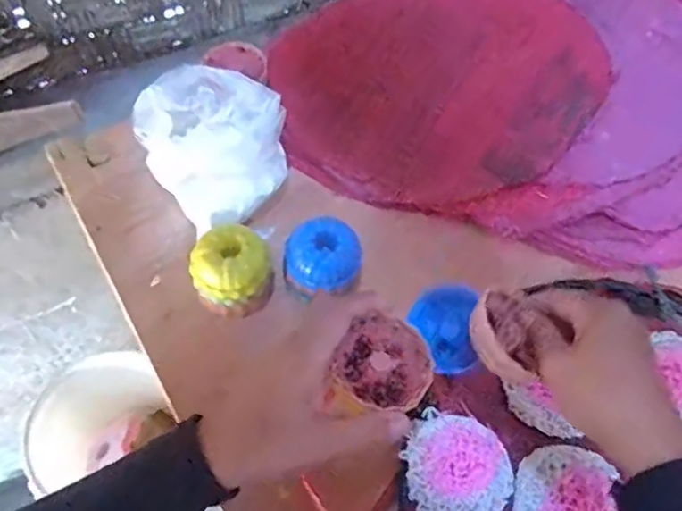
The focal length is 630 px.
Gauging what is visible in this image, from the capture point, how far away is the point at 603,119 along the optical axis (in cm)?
59.9

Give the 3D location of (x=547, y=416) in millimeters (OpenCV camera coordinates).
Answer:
(149, 116, 453)

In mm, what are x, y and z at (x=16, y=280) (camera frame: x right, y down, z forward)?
(-428, 32, 827)

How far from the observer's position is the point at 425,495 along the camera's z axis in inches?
16.46

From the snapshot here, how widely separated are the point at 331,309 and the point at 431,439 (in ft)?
0.42

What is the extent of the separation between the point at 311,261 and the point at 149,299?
138 millimetres

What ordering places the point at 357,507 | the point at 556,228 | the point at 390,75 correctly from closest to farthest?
the point at 357,507
the point at 556,228
the point at 390,75

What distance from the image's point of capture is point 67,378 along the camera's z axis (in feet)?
3.04

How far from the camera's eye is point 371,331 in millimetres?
401

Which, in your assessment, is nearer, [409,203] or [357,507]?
[357,507]

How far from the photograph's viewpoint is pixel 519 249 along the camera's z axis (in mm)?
540

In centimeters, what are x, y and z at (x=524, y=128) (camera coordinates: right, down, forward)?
(16.5, -11.5, 56.4)

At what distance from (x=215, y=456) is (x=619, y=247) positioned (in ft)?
1.29

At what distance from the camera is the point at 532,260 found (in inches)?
21.19

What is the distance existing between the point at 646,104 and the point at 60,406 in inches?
33.97

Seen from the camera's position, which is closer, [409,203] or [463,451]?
[463,451]

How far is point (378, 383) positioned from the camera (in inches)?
15.29

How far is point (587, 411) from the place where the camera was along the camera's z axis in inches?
12.79

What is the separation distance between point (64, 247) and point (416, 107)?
499 millimetres

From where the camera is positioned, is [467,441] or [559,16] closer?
[467,441]

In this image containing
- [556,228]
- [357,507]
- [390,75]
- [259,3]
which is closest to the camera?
[357,507]

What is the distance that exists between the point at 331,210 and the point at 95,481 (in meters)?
0.29

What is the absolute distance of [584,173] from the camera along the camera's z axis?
563mm
